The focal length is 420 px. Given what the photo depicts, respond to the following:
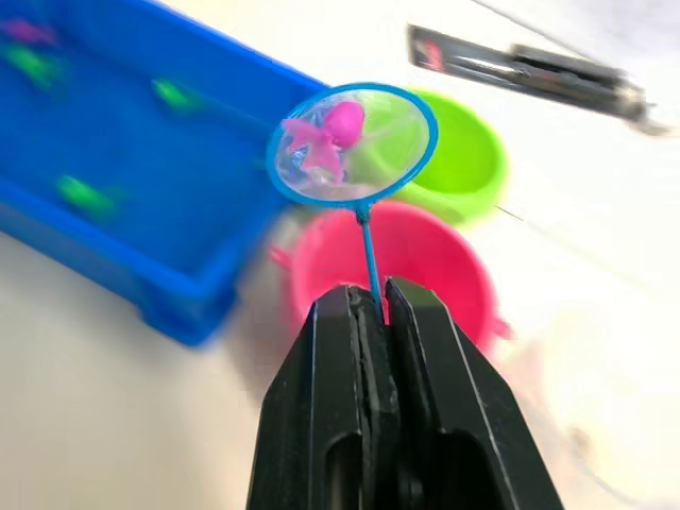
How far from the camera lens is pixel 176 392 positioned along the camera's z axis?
23.4 cm

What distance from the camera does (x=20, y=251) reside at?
0.247 metres

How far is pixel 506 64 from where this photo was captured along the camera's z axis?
0.543m

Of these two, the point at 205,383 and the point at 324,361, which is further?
the point at 205,383

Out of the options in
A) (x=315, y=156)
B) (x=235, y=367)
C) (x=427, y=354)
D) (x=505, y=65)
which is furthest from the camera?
(x=505, y=65)

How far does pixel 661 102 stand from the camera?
591 millimetres

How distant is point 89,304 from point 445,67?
46.0 cm

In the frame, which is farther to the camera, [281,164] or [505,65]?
[505,65]

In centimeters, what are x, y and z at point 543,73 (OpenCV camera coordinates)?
(27.2, -23.8, 54.8)

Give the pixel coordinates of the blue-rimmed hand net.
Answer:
(353,143)

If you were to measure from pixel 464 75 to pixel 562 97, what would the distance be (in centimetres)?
14.2

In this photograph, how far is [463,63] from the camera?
520 millimetres

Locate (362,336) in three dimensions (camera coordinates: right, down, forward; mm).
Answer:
(4, 14, 71)

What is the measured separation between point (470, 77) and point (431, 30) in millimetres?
96

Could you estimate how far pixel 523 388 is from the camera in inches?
11.32

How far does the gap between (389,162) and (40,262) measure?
0.719 feet

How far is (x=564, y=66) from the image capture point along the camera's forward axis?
0.573 metres

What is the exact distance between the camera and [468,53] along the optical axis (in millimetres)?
533
